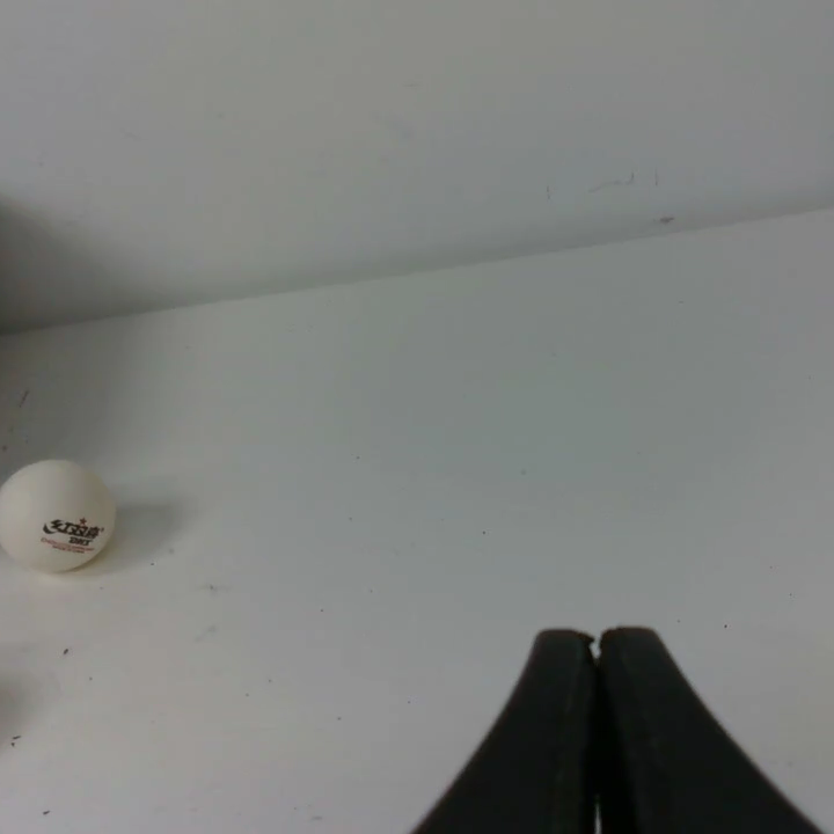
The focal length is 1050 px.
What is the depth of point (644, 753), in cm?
8.7
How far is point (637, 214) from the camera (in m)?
0.606
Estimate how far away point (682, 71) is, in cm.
56.4
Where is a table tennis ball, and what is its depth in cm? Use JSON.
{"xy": [56, 505], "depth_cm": 37.1}
